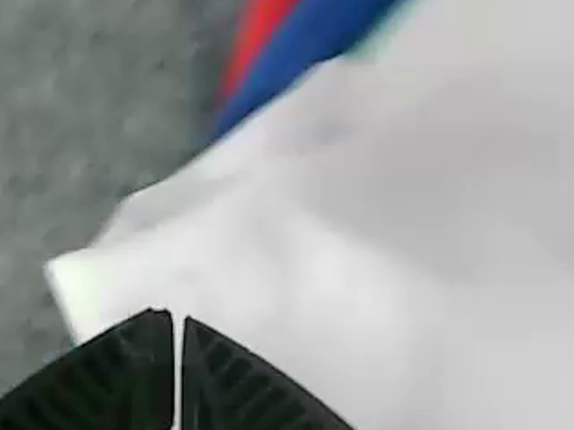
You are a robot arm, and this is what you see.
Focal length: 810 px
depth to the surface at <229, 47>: 17.0 cm
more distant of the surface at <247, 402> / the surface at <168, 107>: the surface at <168, 107>
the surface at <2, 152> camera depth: 18.3 cm
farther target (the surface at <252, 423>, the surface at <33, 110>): the surface at <33, 110>
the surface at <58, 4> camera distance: 16.5 cm
